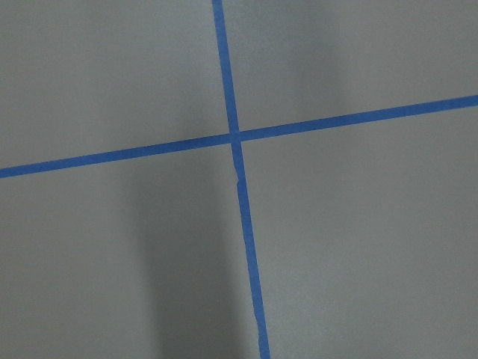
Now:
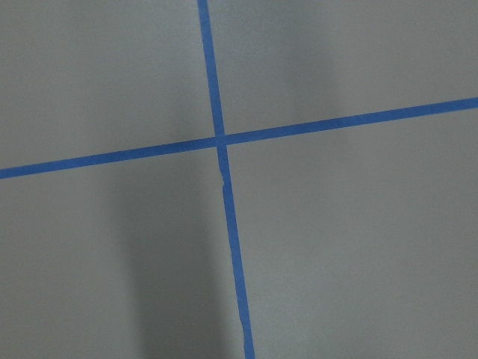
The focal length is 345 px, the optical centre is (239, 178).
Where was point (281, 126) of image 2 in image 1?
[295, 122]
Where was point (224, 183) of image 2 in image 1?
[238, 179]
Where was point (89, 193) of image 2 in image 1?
[106, 189]
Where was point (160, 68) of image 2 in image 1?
[175, 65]
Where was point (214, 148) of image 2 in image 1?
[229, 144]
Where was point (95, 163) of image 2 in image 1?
[111, 160]
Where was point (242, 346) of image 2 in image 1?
[256, 342]
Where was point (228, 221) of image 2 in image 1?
[242, 218]
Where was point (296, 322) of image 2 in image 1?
[311, 319]
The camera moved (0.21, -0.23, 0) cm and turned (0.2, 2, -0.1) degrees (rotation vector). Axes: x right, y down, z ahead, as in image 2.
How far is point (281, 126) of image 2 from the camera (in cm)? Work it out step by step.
Same point in image 1: (295, 122)
Lens distortion: small
Corrected for the turn = (295, 122) rotated by (-0.2, -2, 0.1) degrees = (283, 124)
Shift in x = 283 - 281 = 2 px, too small to triangulate
Estimated depth ≈ 34.3 cm
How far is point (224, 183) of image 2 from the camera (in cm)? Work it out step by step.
Same point in image 1: (238, 179)
Lens distortion: small
Corrected for the turn = (238, 179) rotated by (-0.2, -2, 0.1) degrees = (226, 180)
Shift in y = 180 - 183 = -3 px, too small to triangulate
Estimated depth ≈ 34.7 cm
